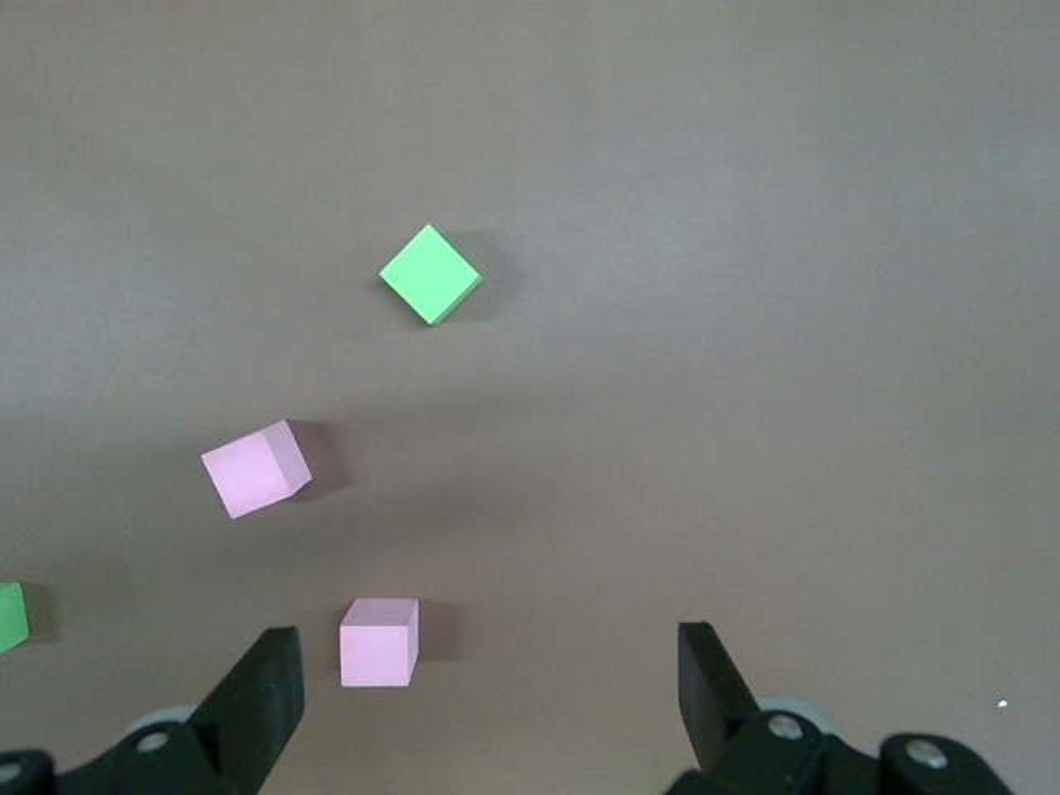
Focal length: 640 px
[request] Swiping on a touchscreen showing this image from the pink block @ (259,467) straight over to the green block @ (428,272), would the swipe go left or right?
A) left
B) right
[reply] B
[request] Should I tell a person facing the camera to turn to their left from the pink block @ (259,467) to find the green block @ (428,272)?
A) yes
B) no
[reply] A
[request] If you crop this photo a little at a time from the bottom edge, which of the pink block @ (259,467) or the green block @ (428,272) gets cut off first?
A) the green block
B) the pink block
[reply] B
